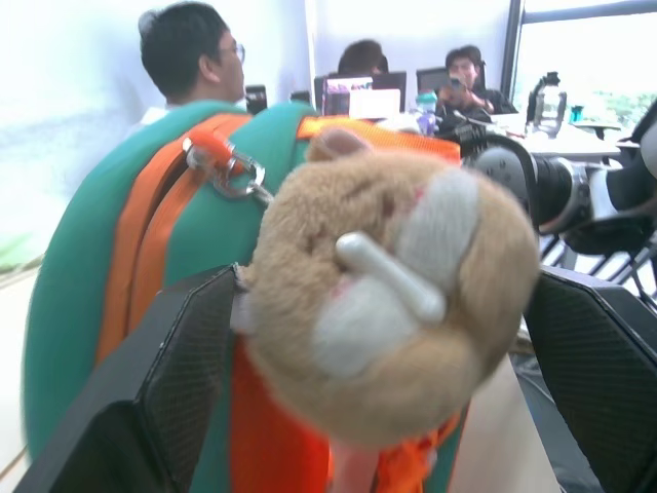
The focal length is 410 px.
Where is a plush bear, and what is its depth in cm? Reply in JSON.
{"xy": [388, 279], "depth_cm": 8.3}
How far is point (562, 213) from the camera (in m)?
0.316
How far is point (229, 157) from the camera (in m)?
0.115
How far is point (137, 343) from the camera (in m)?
0.064
